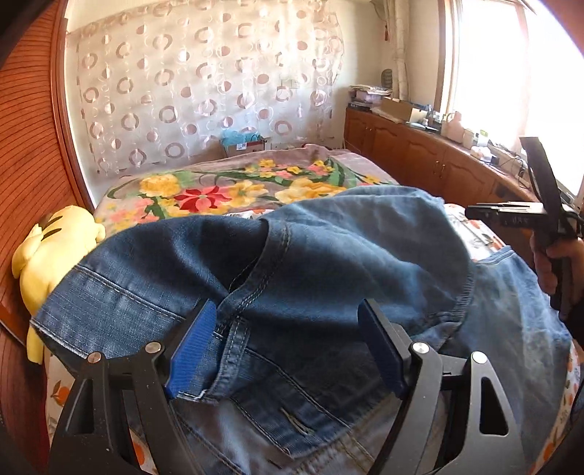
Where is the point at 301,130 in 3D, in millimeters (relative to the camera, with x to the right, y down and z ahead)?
(136, -985, 1762)

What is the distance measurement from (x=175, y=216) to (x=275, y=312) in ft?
2.399

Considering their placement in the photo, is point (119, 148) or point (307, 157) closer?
point (307, 157)

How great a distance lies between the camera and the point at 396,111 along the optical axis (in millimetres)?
1323

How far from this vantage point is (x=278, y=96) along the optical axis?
1551 millimetres

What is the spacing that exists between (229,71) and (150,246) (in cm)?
183.3

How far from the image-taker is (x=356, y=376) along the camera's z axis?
0.110 meters

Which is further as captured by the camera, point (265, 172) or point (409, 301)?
point (265, 172)

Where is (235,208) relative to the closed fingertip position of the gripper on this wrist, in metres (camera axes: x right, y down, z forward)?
(-0.178, -0.160, 0.644)

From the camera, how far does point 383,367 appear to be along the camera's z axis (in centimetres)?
7.3

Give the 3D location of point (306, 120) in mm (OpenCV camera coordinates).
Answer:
(176, -1066, 1719)

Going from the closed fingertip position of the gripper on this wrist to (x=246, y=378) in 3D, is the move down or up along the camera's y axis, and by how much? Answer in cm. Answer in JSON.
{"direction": "down", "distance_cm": 4.0}

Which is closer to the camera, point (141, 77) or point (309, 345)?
point (309, 345)

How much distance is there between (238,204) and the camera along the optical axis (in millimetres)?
798

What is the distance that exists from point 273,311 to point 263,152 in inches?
46.99

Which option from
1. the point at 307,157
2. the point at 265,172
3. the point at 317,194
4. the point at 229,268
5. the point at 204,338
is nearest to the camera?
the point at 204,338

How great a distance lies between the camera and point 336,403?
0.336 ft

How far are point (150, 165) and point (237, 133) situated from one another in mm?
777

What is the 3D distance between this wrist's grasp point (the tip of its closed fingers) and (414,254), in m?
0.112

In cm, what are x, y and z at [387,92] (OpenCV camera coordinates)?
(87.2, -129.2, 144.4)

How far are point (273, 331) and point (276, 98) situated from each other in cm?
190.1

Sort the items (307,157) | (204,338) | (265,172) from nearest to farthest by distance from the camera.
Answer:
(204,338) → (265,172) → (307,157)

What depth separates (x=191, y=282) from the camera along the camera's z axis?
0.107 metres

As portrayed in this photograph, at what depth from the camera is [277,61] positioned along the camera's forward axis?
1344 millimetres

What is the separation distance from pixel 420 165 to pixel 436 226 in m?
1.444

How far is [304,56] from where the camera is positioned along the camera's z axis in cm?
135.4

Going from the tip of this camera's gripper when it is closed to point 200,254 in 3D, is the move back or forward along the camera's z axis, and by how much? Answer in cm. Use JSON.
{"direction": "back", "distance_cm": 1.9}
